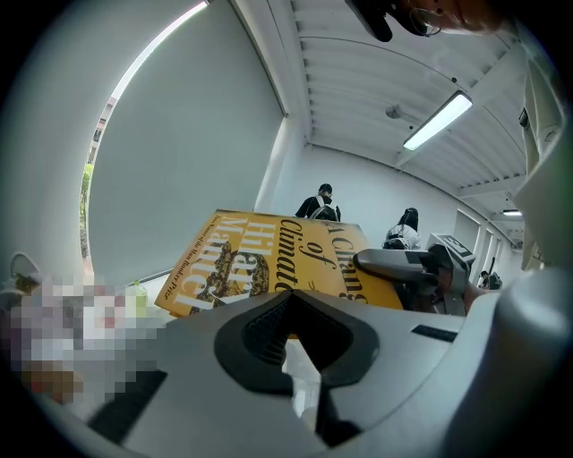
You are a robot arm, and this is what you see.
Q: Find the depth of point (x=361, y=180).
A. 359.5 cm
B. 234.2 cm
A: B. 234.2 cm
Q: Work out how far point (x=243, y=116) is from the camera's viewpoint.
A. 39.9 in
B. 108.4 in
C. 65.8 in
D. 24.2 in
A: A. 39.9 in
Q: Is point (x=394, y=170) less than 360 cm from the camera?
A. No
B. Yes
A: B. Yes
